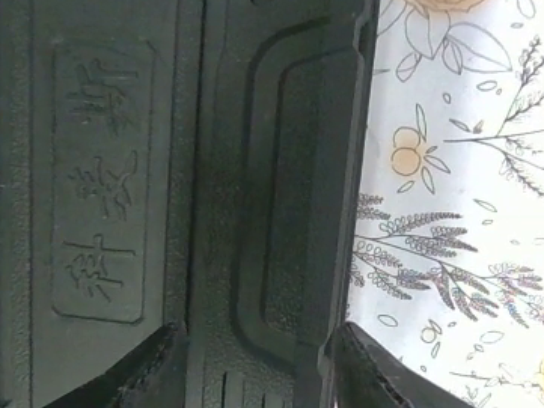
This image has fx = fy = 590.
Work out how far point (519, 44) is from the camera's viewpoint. I'd estimate 21.0 centimetres.
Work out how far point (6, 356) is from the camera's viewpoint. I'd estimate 17.7 centimetres.
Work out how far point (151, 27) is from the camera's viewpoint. I'd estimate 16.1 centimetres.
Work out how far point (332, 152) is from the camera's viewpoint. I'd estimate 15.7 centimetres.
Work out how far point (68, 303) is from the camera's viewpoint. I'd estimate 17.1 centimetres.
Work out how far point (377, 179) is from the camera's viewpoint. I'd estimate 22.2 centimetres.
